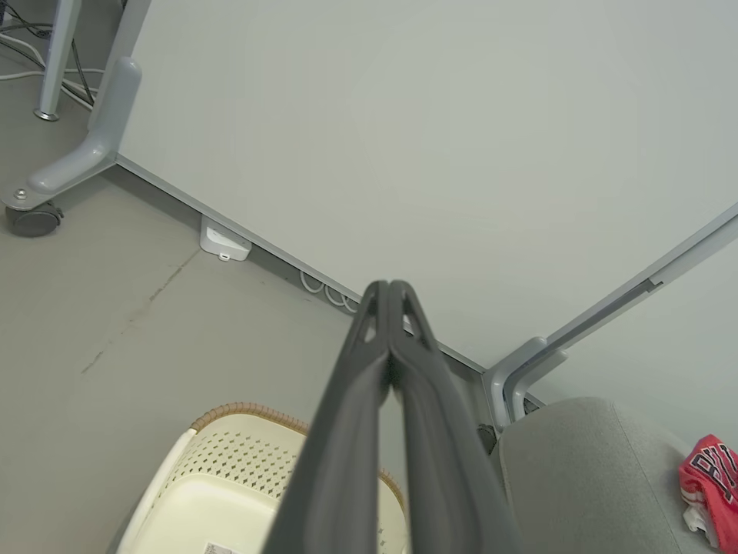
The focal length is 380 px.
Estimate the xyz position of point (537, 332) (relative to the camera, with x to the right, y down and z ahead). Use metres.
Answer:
(0.392, 0.128, 0.856)

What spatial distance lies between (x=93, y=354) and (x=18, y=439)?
0.13 m

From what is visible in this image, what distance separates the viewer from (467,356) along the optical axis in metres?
0.92

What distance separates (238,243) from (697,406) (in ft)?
4.18

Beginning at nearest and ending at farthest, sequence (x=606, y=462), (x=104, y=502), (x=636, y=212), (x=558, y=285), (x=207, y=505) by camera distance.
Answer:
1. (x=104, y=502)
2. (x=207, y=505)
3. (x=606, y=462)
4. (x=636, y=212)
5. (x=558, y=285)

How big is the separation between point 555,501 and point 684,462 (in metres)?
0.20

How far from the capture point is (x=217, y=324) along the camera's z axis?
2.200 ft

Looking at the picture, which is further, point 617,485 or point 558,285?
point 558,285

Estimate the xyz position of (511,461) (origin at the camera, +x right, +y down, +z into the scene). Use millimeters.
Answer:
(256, 332, 669)

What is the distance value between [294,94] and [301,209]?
0.20 metres

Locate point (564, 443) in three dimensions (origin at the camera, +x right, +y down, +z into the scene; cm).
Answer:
(32.0, 27.4, 60.0)

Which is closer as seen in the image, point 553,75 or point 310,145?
point 553,75

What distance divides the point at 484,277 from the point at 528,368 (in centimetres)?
32.8

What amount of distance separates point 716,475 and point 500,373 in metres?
0.49

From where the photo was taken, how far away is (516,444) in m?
0.68

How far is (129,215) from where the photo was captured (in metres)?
0.71

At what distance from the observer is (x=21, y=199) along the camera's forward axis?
21.08 inches

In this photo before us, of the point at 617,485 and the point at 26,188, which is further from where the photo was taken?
the point at 26,188

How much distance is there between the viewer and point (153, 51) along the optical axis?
1.894ft

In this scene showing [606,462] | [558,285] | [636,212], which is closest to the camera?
[606,462]

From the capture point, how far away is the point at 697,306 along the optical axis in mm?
772

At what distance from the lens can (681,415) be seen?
1003mm

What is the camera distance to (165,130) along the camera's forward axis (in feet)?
2.13
